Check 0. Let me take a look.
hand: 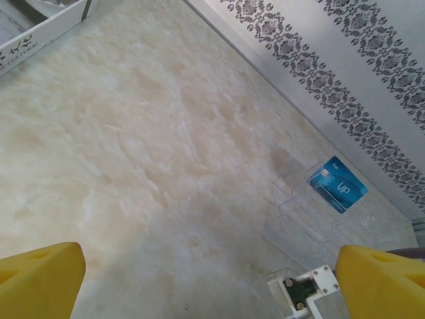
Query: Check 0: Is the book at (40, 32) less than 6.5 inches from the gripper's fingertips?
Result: No
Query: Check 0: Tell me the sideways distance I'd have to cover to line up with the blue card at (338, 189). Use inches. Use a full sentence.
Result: Centering the tool tip on the blue card at (338, 189) calls for a sideways translation of 7.6 inches to the right.
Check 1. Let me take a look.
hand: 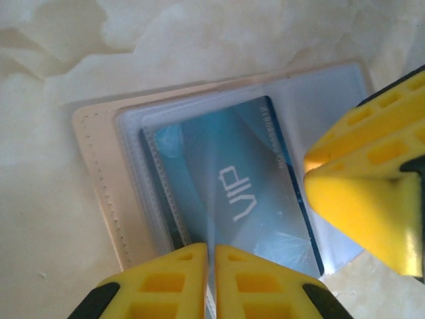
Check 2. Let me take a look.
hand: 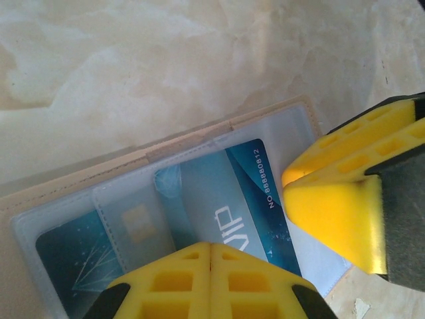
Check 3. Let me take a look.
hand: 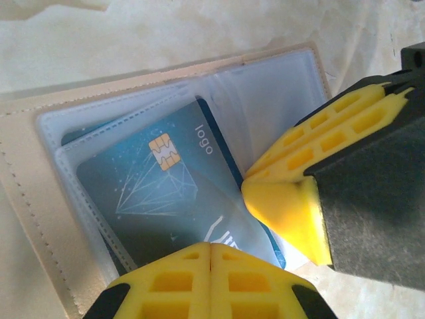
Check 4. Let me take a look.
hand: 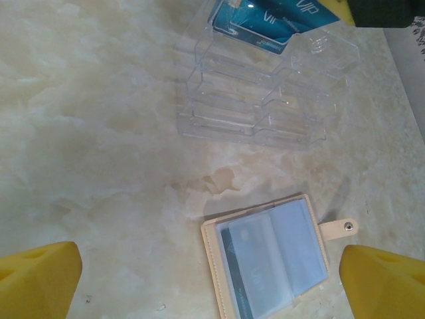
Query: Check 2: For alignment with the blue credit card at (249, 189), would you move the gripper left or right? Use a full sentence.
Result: In the photo, the blue credit card at (249, 189) is found to the right of the gripper.
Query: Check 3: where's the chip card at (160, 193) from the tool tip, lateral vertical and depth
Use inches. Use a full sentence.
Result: Using the gripper's own axes, the move from the fingertips to the chip card at (160, 193) is 0.7 inches to the left, 0.8 inches up and 0.4 inches forward.
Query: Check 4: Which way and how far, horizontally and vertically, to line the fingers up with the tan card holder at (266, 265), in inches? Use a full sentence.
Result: The horizontal and vertical correction to target the tan card holder at (266, 265) is 2.3 inches to the right and 5.5 inches down.
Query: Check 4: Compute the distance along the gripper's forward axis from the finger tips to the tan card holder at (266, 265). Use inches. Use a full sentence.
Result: The tan card holder at (266, 265) lies ahead of the gripper tips, along the gripper axis, by 4.9 inches.
